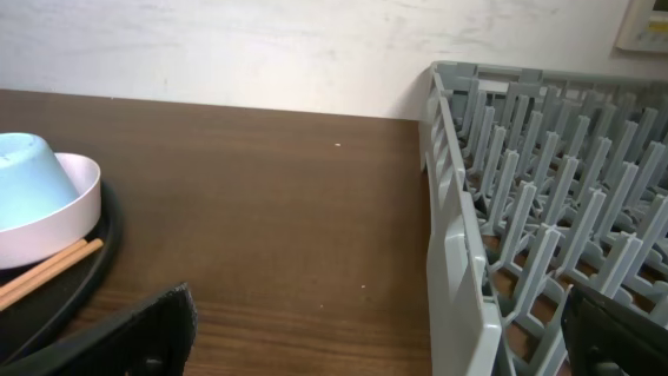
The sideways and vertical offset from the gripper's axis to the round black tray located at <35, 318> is 0.244m left and 0.144m down.
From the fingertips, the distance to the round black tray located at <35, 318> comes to 0.311m.
